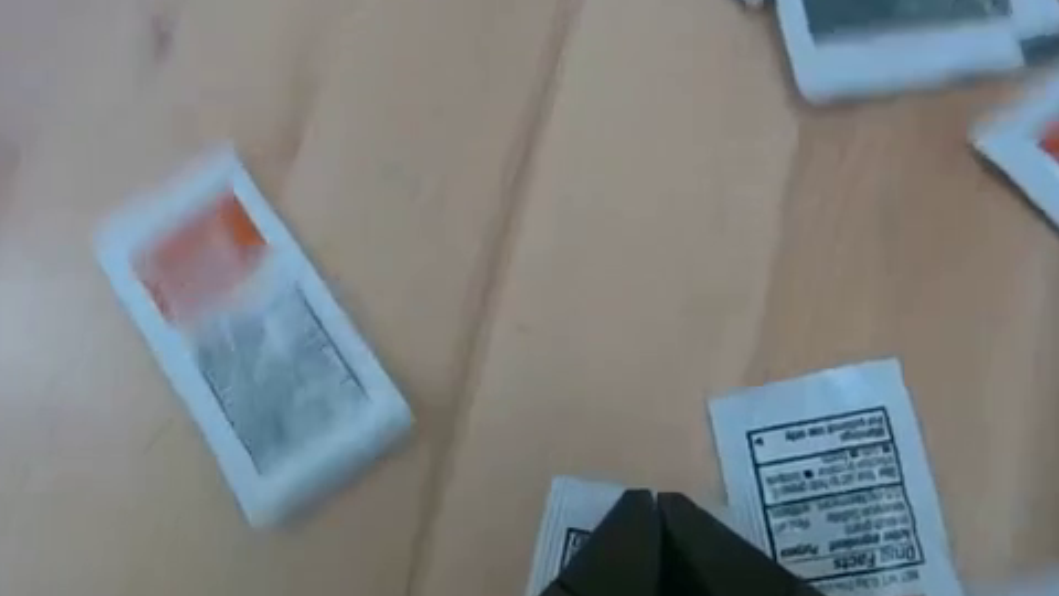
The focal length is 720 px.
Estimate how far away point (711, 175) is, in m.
0.110
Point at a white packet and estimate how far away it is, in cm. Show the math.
Pixel: (290, 396)
Edge pixels: (172, 385), (325, 286)
Size in pixels = sqrt((325 - 172)^2 + (385 - 286)^2) = 182 px
Physical size ≈ 2.8 cm
Distance from the camera = focal length * physical size / size in pixels = 720 * 2.8 / 182 = 11.1 cm
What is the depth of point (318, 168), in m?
0.114
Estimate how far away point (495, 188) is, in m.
0.111
